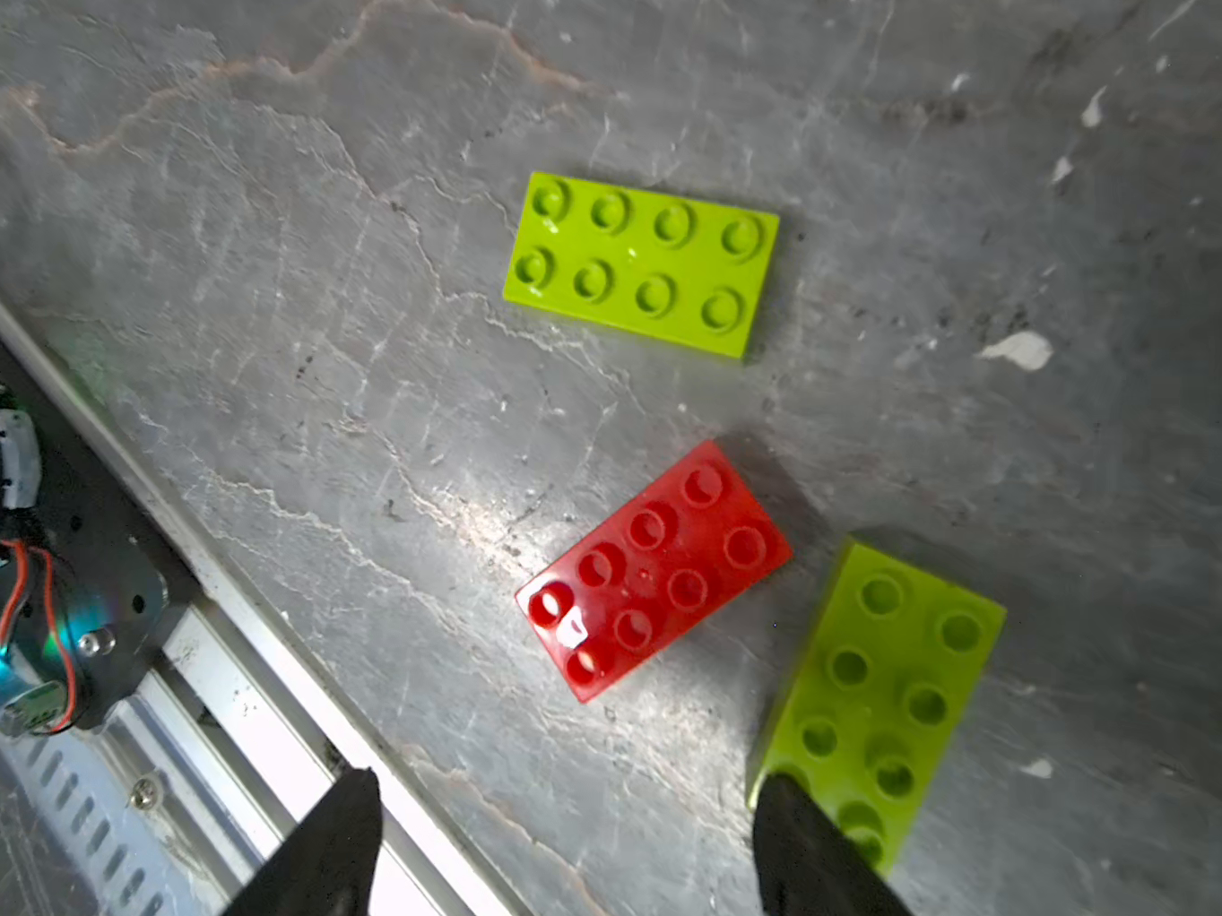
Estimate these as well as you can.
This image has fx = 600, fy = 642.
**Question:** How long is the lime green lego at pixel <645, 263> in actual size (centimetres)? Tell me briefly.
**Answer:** 6.3 cm, roughly.

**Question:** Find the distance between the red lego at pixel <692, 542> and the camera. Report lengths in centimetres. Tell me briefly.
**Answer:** That's 14.4 cm.

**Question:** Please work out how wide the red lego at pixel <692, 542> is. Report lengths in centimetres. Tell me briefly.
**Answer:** That'd be about 3.1 cm.

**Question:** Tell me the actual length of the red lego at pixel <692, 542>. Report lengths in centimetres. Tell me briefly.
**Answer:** Roughly 6.2 cm at its longest.

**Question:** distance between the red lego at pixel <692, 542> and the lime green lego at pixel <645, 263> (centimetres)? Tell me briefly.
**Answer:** Roughly 6.4 cm.

